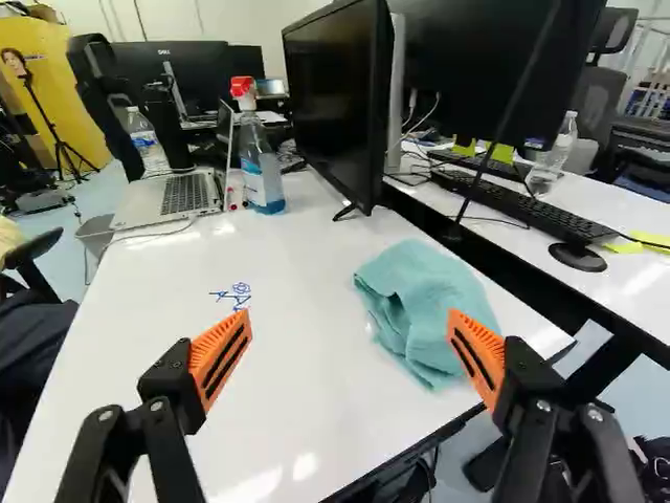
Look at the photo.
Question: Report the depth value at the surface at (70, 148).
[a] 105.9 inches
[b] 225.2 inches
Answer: [a]

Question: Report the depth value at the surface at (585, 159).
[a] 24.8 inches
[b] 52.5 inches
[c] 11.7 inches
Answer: [b]

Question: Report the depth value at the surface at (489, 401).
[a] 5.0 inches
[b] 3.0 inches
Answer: [a]

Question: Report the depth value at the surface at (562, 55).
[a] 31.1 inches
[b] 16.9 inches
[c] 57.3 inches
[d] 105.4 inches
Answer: [b]

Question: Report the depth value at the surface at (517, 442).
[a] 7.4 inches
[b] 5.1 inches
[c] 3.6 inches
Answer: [c]

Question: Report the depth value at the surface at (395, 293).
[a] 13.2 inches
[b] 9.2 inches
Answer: [a]

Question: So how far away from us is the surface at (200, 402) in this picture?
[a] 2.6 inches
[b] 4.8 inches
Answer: [b]

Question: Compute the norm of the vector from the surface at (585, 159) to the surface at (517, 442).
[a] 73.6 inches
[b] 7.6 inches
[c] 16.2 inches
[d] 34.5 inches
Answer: [a]

